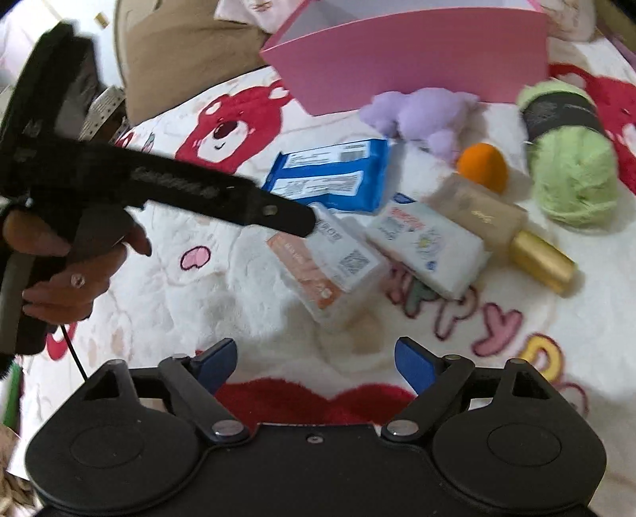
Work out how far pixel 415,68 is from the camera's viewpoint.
219 millimetres
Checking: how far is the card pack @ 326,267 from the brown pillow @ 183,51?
663 millimetres
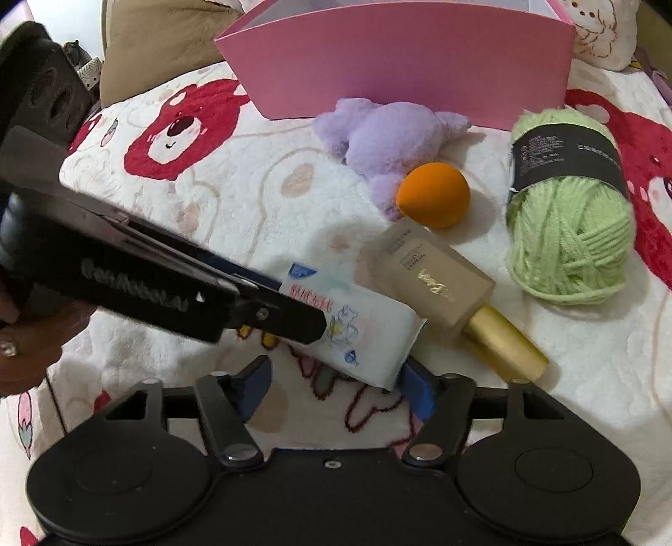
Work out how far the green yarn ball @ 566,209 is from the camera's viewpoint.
102 millimetres
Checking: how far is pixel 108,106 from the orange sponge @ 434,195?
915 millimetres
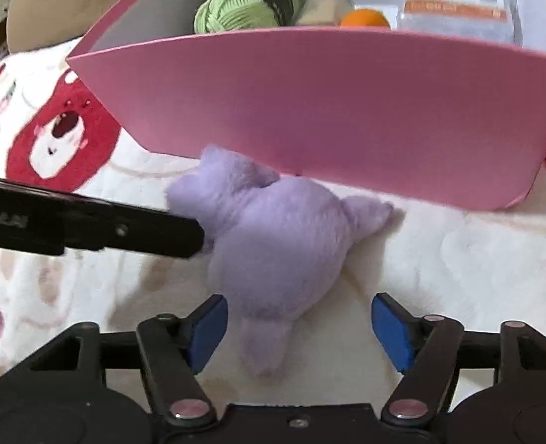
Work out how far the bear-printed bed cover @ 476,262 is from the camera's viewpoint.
163 millimetres
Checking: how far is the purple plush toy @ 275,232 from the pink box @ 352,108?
66 millimetres
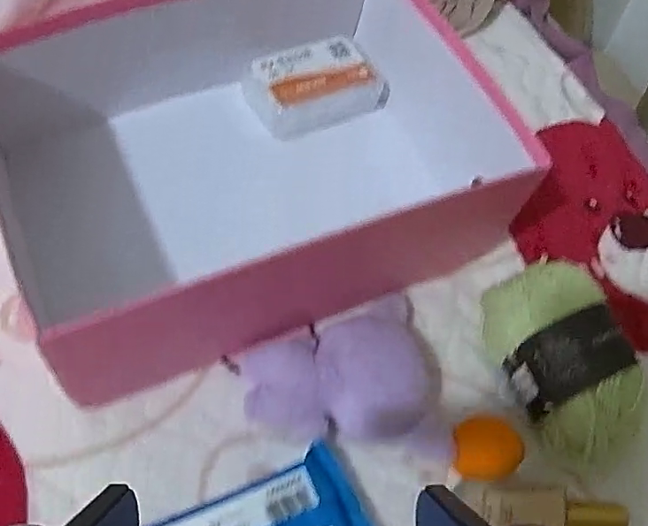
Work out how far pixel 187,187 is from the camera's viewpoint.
432 millimetres
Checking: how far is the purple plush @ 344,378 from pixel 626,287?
235 millimetres
